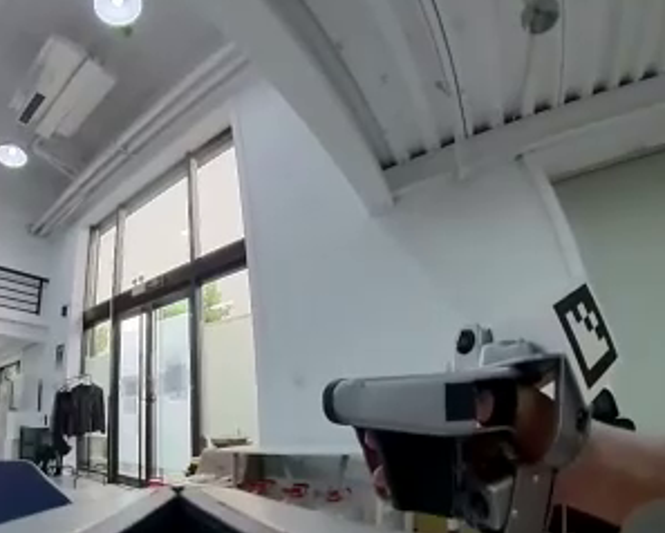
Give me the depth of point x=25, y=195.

Around 4.35m.

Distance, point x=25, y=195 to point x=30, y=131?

Roughly 1.33m in a straight line.

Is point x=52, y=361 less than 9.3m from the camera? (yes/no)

yes

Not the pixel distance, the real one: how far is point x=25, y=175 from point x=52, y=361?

3.45m

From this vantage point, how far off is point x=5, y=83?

Depth: 3.05m.

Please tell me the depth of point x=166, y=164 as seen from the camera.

Close to 4.44m.

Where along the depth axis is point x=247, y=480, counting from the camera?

I'd say 2.04m.

